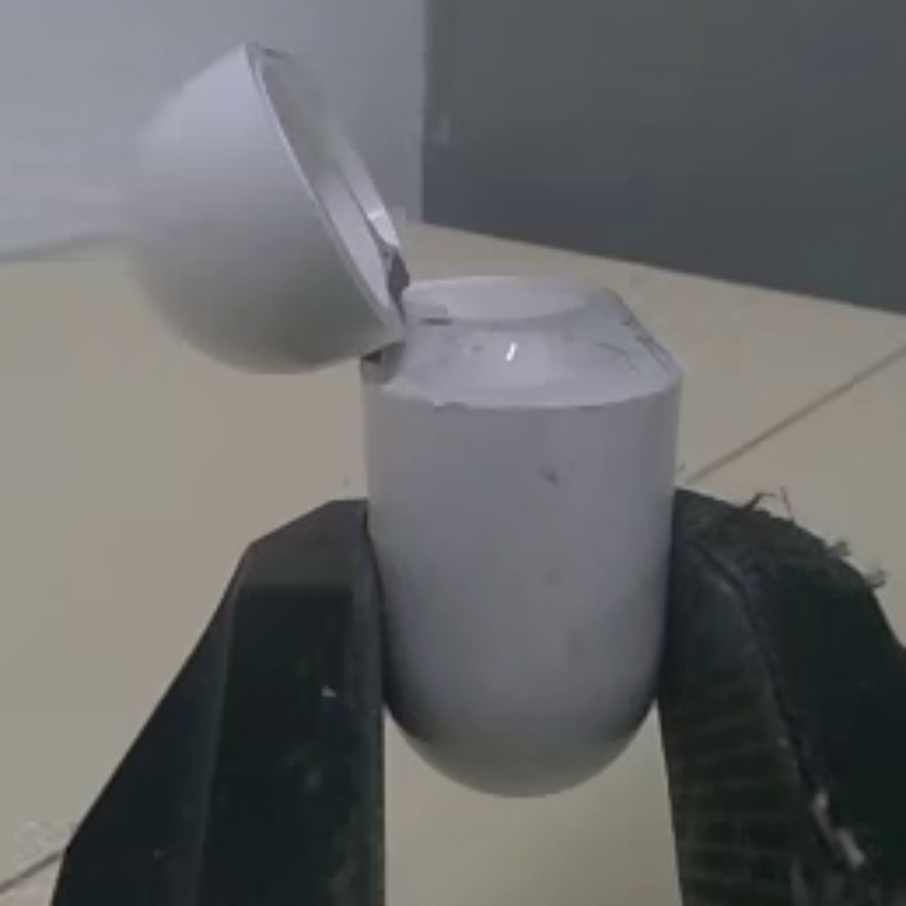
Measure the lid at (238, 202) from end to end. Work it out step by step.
Real size: about 2.0 cm
Edges: (177, 92), (329, 367)
Apparent size = sqrt((329 - 177)^2 + (367 - 92)^2) = 314 px
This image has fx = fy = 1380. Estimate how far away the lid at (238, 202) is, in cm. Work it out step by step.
Distance from the camera = focal length * real size / apparent size = 1380 * 2.0 / 314 = 8.8 cm
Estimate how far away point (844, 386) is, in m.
0.531
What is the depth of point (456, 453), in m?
0.081
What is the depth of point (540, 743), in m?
0.085
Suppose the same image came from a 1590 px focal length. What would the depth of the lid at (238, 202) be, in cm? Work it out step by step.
Distance from the camera = focal length * real size / apparent size = 1590 * 2.0 / 314 = 10.1 cm
